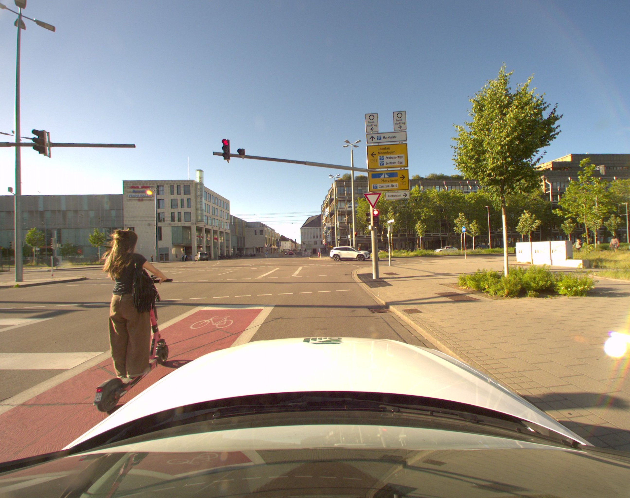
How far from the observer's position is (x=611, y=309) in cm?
457

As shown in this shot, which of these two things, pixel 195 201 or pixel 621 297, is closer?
pixel 621 297

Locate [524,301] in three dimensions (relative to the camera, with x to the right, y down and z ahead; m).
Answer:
(4.81, 1.26, 5.54)

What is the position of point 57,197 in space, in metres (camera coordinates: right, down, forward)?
(-65.83, -12.32, 59.26)

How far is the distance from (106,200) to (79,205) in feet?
21.5

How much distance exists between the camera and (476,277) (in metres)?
7.22

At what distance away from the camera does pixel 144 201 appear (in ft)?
199

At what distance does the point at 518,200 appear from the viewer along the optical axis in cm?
5950

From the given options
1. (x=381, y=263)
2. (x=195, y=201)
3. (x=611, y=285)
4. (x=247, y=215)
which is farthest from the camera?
(x=195, y=201)

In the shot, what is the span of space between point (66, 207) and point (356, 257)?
251 feet

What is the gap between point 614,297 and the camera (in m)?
5.44

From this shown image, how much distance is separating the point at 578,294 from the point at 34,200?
9461 cm

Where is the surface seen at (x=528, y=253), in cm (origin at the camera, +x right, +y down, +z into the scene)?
(1377, 39, 1556)

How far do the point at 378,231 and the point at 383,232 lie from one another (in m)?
1.38

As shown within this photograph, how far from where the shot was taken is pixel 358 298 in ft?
23.5

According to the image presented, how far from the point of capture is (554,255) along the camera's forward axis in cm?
1386

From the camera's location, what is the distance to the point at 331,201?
72.5 m

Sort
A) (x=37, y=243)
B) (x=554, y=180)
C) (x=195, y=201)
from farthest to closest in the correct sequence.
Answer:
(x=554, y=180), (x=195, y=201), (x=37, y=243)

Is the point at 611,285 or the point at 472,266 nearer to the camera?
the point at 611,285

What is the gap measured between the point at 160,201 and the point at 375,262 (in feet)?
203

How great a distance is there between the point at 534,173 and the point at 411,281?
509 cm

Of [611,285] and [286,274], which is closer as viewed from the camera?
[611,285]

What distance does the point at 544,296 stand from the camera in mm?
5789
